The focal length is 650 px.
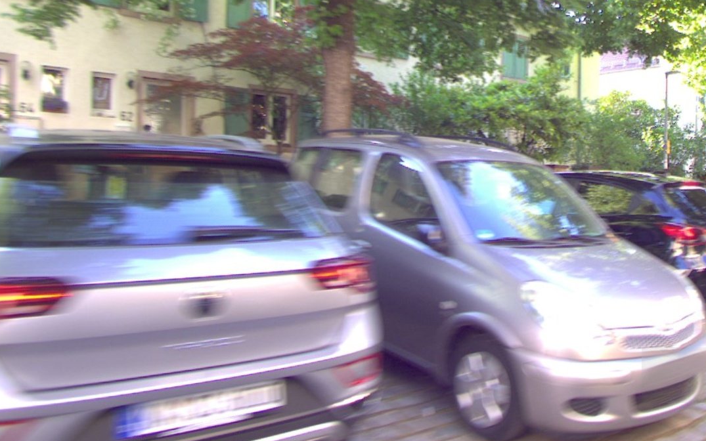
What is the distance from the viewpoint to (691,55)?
67.5 feet

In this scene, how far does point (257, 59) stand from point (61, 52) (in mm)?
3983

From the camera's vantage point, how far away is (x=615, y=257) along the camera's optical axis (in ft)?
12.1

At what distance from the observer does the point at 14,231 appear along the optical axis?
7.79 ft

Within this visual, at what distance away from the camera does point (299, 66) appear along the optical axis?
47.3ft

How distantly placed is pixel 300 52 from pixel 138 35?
435cm

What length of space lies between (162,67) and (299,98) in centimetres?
337

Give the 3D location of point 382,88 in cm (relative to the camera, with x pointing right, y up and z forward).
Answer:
(72, 295, 1504)

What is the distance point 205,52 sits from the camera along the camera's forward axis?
13.9m

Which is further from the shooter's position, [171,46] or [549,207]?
[171,46]

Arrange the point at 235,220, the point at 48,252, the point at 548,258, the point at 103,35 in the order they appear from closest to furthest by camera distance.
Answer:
the point at 48,252 → the point at 235,220 → the point at 548,258 → the point at 103,35

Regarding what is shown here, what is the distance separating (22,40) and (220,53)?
4.04 meters

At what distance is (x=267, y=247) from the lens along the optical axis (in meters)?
2.58

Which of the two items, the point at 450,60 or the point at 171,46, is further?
the point at 171,46

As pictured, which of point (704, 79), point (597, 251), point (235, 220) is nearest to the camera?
point (235, 220)

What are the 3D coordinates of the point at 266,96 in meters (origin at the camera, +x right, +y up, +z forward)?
(-2.13, 3.08, 17.10)

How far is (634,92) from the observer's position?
29369 millimetres

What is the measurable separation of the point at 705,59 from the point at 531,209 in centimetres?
2026

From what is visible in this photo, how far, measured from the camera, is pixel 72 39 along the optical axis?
14.6 meters

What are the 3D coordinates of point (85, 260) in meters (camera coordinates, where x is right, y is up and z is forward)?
(-0.84, -0.12, 2.27)

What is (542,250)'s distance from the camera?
144 inches

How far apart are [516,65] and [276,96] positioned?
8.97 m
